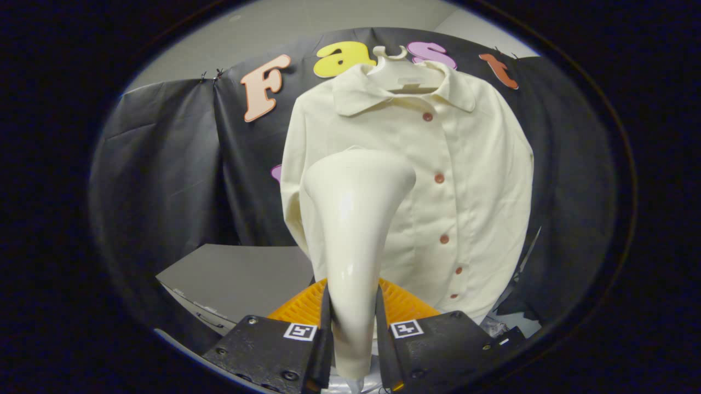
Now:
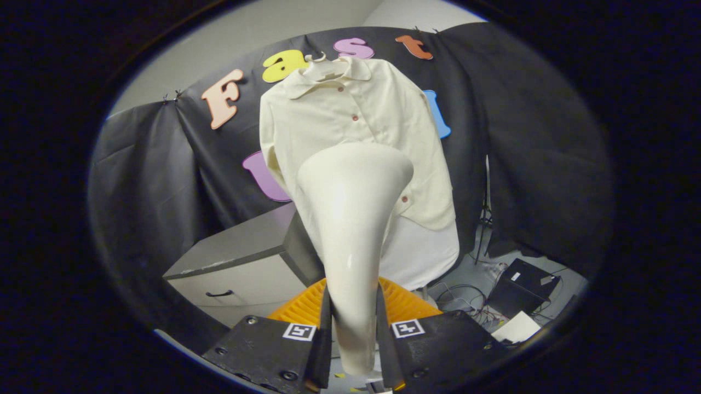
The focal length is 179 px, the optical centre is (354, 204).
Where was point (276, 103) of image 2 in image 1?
[315, 115]
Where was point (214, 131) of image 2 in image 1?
[247, 124]
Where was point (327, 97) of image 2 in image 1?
[402, 126]
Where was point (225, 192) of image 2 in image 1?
[247, 197]
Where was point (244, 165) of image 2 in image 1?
[273, 173]
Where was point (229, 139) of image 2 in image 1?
[262, 138]
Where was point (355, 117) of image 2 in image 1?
[439, 176]
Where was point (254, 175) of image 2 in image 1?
[281, 188]
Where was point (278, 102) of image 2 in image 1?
[319, 114]
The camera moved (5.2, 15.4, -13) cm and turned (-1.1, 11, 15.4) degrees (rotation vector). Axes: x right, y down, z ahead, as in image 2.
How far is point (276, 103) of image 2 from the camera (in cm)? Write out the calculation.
Match in image 1: (315, 115)
Lens distortion: too large to triangulate
Depth: about 33.5 cm
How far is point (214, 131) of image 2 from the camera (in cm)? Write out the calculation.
Match in image 1: (247, 124)
Lens distortion: too large to triangulate
Depth: about 56.8 cm
